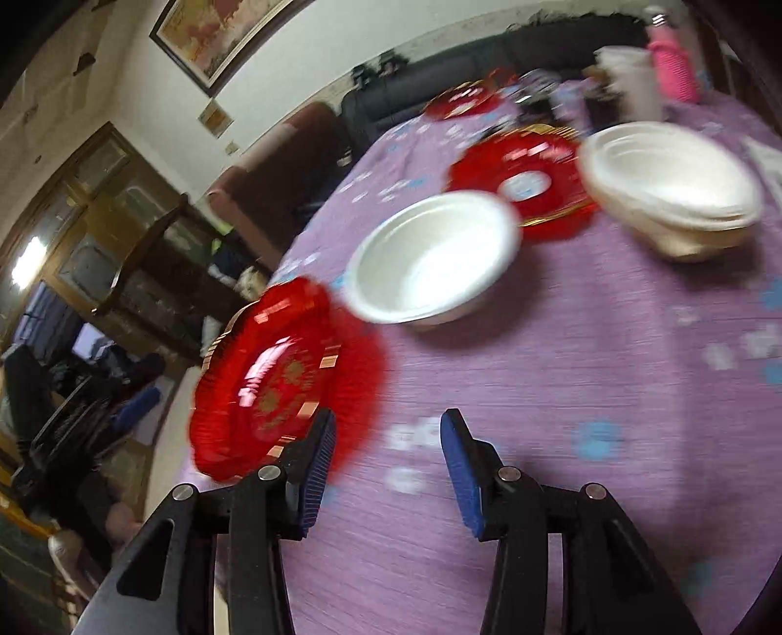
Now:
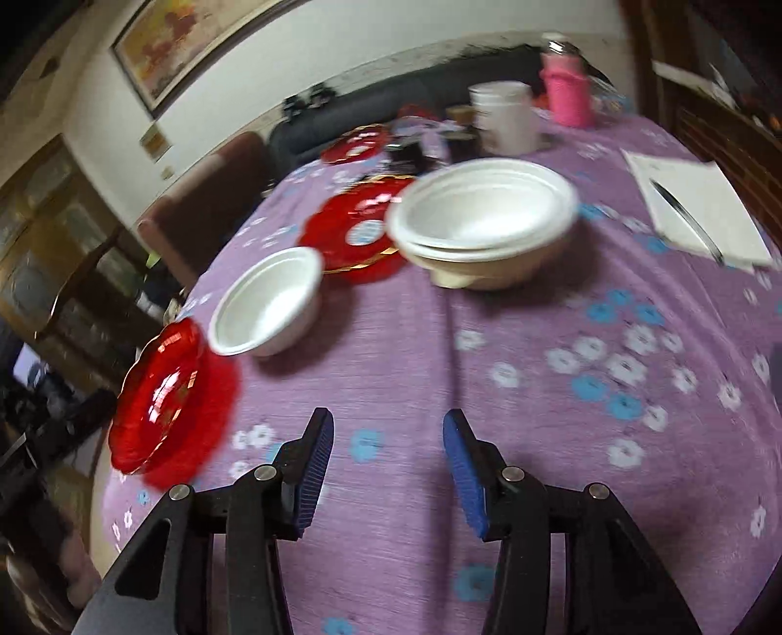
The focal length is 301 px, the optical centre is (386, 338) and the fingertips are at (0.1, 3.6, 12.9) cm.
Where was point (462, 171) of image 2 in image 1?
[631, 130]
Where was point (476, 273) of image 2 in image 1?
[702, 243]
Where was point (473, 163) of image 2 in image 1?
[637, 125]
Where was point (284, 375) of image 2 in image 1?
[458, 351]
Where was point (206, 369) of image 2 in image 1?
[338, 341]
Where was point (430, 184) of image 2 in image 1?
[607, 138]
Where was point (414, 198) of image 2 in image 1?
[600, 151]
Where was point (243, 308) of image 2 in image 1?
[384, 267]
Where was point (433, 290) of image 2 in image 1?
[632, 257]
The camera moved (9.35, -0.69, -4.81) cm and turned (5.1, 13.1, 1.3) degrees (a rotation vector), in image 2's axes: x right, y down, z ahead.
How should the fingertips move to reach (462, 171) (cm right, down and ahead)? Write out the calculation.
Same point in image 1: (631, 130)
Lens distortion: too large to triangulate
Depth by eye ≈ 24.8 cm
Right of the camera ≈ 7.2 cm
Down from the camera ≈ -15.9 cm
From the fingertips = (right, down, depth) − fingertips = (7.2, -15.9, 24.8) − (0.1, 3.6, 12.9) = (7.1, -19.5, 11.9) cm
Between the fingers? no
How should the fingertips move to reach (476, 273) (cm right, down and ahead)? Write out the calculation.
Same point in image 1: (702, 243)
Lens distortion: too large to triangulate
Depth by eye ≈ 18.1 cm
Right of the camera ≈ 5.7 cm
Down from the camera ≈ -4.1 cm
From the fingertips = (right, down, depth) − fingertips = (5.7, -4.1, 18.1) − (0.1, 3.6, 12.9) = (5.6, -7.7, 5.2) cm
Between the fingers? no
